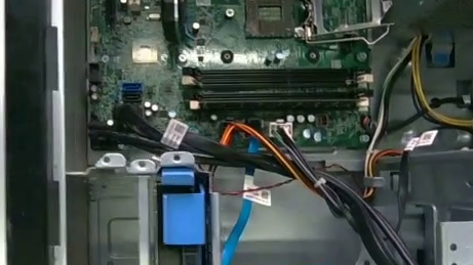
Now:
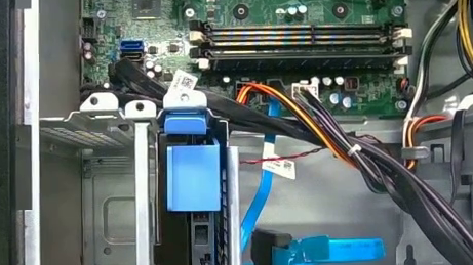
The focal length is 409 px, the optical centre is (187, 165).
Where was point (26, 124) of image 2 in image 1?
[55, 180]
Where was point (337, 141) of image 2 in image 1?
[305, 175]
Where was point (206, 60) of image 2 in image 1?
[197, 102]
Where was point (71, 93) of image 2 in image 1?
[80, 130]
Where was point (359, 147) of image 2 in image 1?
[324, 180]
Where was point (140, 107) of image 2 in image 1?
[142, 165]
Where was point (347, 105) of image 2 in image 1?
[317, 139]
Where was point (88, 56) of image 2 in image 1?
[94, 97]
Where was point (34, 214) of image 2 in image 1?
[62, 249]
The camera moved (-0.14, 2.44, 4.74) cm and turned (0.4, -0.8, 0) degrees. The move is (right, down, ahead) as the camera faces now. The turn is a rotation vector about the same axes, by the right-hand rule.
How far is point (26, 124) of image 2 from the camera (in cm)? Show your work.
In image 1: (55, 180)
Lens distortion: small
With the camera's turn undone = (55, 180) rotated by (-0.4, 0.8, 0) degrees = (61, 183)
Parallax in y = 183 − 124 = 59 px
Pixels from centre = 183 − 165 = 18 px
Depth = (focal length × move down − pixels from centre × move ahead) / parallax = (409 × 2.44 − 18 × 4.74) / 59 = (997.96 − 85.32) / 59 = 912.64 / 59 = 15.5 cm
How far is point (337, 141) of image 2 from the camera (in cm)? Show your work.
In image 1: (305, 175)
Lens distortion: small
With the camera's turn undone = (305, 175) rotated by (-0.4, 0.8, 0) degrees = (311, 178)
Parallax in y = 178 − 141 = 37 px
Pixels from centre = 178 − 165 = 13 px
Depth = (focal length × move down − pixels from centre × move ahead) / parallax = (409 × 2.44 − 13 × 4.74) / 37 = (997.96 − 61.62) / 37 = 936.34 / 37 = 25.3 cm
